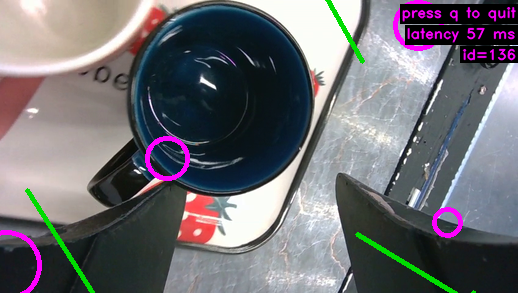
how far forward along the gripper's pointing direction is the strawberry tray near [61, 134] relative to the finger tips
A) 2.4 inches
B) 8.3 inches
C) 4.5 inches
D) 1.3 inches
D)

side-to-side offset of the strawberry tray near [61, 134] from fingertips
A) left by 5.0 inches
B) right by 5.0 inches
A)

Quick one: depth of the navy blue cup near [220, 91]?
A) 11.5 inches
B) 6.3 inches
B)

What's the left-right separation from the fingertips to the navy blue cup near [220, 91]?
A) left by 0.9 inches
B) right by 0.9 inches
A)

